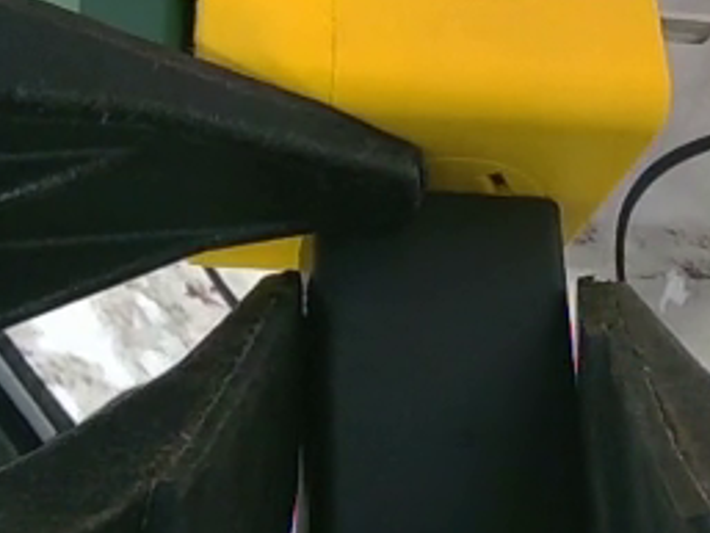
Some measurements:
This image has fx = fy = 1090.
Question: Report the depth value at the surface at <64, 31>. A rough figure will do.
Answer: 107 mm

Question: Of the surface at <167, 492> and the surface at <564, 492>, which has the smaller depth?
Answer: the surface at <167, 492>

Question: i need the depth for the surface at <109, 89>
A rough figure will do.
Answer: 108 mm

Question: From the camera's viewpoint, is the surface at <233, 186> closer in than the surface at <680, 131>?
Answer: yes

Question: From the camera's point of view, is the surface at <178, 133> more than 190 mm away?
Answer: no

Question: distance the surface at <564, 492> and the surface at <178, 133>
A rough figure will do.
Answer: 64 mm

